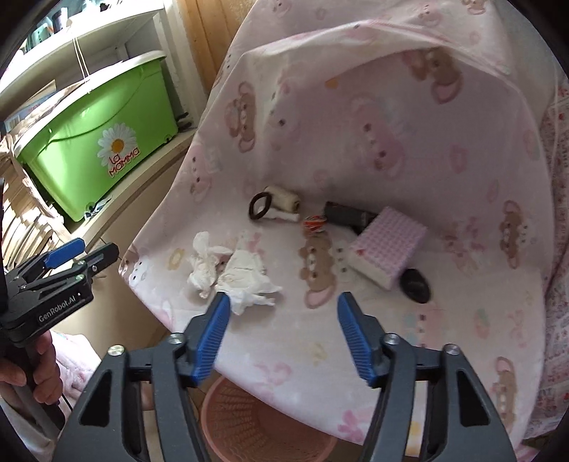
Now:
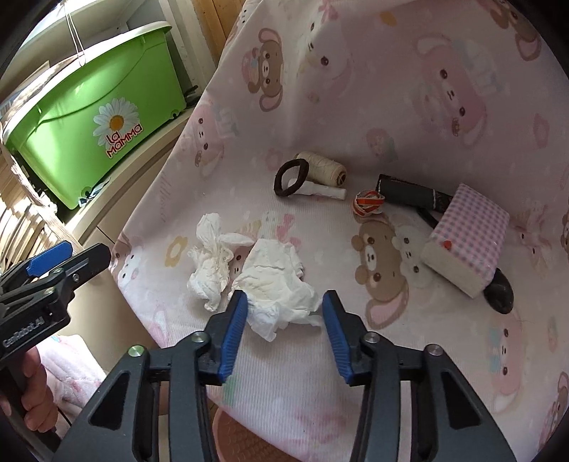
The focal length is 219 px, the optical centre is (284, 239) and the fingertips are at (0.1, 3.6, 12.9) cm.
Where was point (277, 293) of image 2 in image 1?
[246, 284]
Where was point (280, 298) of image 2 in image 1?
[248, 287]
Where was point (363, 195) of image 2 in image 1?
[310, 219]
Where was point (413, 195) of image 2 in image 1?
[348, 217]
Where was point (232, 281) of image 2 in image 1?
[217, 277]
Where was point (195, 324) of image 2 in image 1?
[192, 308]
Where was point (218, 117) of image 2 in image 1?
[207, 156]
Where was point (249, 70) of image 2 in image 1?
[231, 118]
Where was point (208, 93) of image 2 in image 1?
[199, 136]
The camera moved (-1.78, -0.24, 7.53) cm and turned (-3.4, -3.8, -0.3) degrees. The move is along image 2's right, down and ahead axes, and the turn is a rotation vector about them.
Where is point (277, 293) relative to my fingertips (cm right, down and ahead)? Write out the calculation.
Same point in image 1: (246, 284)
Lens distortion: small
Corrected for the turn = (246, 284) rotated by (3.4, 3.8, 0.3) degrees = (261, 270)
Disparity in y = 270 − 293 = -23 px
Pixels from centre = 270 − 239 = 31 px
Depth = (focal length × move down − pixels from centre × move ahead) / disparity = (219 × (-0.24) − 31 × 7.53) / (-23) = (-52.56 − 233.43) / (-23) = -285.99 / (-23) = 12.4 cm
Right of the camera = (x − centre x) × depth / focal length = (277 − 284) × 12.4 / 219 = -0.4 cm
Down from the camera = (y − centre y) × depth / focal length = (293 − 239) × 12.4 / 219 = 3.1 cm
Offset = (right, down, depth) − fingertips = (-0.4, 3.1, 12.4) − (0.1, 3.6, 12.9) = (-0.5, -0.5, -0.5) cm
Between the fingers? yes
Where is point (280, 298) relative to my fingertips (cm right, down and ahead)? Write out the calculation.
Same point in image 1: (248, 287)
Lens distortion: small
Corrected for the turn = (248, 287) rotated by (3.4, 3.8, 0.3) degrees = (263, 273)
Disparity in y = 273 − 298 = -25 px
Pixels from centre = 273 − 239 = 34 px
Depth = (focal length × move down − pixels from centre × move ahead) / disparity = (219 × (-0.24) − 34 × 7.53) / (-25) = (-52.56 − 256.02) / (-25) = -308.58 / (-25) = 12.3 cm
Right of the camera = (x − centre x) × depth / focal length = (280 − 284) × 12.3 / 219 = -0.2 cm
Down from the camera = (y − centre y) × depth / focal length = (298 − 239) × 12.3 / 219 = 3.3 cm
Offset = (right, down, depth) − fingertips = (-0.2, 3.3, 12.3) − (0.1, 3.6, 12.9) = (-0.3, -0.3, -0.6) cm
Between the fingers? yes
